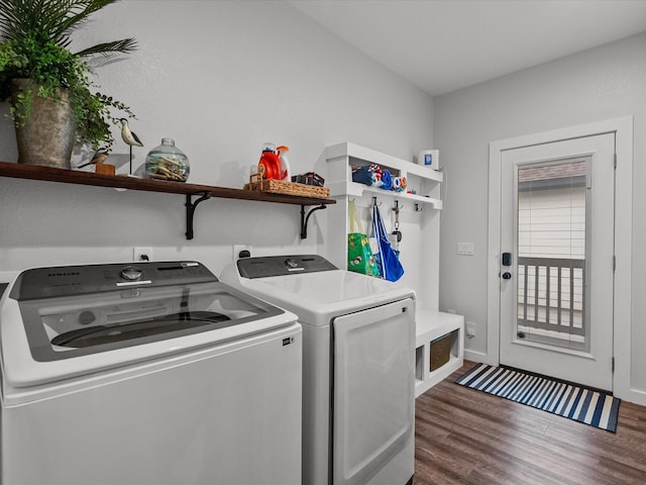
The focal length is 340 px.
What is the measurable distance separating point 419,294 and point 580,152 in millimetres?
1782

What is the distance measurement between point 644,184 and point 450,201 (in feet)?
4.75

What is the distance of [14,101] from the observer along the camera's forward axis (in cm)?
115

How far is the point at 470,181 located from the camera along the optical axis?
3367 mm

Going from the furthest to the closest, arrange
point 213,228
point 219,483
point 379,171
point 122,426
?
point 379,171
point 213,228
point 219,483
point 122,426

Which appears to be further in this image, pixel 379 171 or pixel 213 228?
pixel 379 171

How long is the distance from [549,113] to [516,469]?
2691 millimetres

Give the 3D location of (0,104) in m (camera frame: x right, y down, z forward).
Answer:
(-1.15, -0.49, 1.23)

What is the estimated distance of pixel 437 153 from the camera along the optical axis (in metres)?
3.34

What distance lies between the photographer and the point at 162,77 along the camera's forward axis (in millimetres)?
1621

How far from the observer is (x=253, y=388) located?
100cm

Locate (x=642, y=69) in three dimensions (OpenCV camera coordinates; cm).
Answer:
(233, -126, 250)

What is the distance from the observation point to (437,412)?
2.38 m

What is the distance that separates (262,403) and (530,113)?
3242mm

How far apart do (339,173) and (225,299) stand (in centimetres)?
132

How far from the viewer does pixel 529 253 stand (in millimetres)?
2986

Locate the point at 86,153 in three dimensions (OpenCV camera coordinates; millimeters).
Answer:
(-975, -368, 1415)

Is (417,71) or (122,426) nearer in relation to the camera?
(122,426)

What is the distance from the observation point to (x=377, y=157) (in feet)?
8.44

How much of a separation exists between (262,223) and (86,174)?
0.95m

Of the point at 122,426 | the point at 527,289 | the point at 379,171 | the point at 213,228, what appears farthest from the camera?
the point at 527,289

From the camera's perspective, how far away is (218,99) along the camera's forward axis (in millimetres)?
1831

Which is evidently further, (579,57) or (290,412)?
(579,57)
